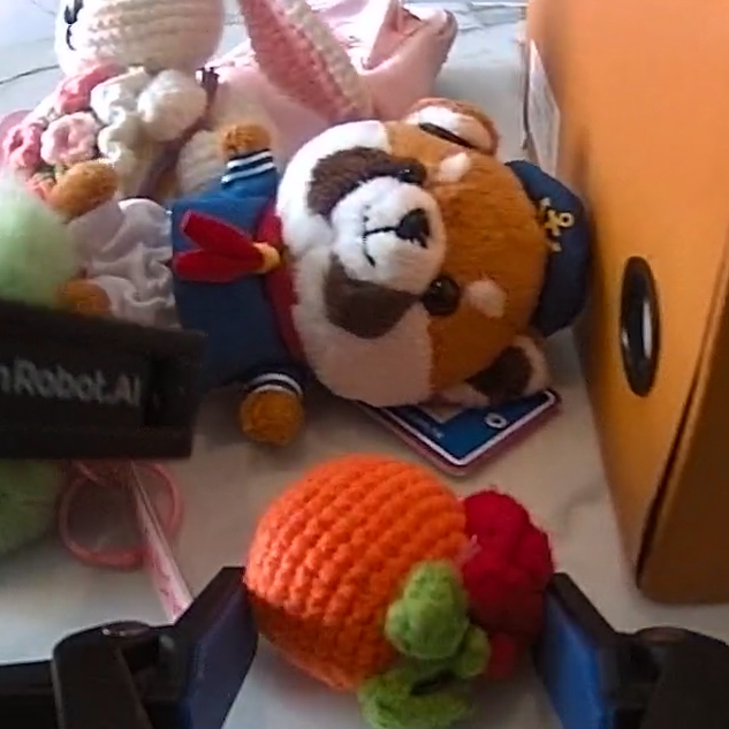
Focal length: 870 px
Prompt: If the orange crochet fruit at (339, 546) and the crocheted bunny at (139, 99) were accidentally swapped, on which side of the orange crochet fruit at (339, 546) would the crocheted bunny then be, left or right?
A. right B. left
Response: A. right

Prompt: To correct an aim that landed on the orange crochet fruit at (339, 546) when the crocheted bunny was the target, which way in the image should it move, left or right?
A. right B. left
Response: B. left

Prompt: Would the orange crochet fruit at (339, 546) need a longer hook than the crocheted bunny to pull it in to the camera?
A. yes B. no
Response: B. no

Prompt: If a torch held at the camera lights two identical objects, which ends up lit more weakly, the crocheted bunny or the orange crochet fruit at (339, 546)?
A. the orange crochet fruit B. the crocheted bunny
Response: B. the crocheted bunny

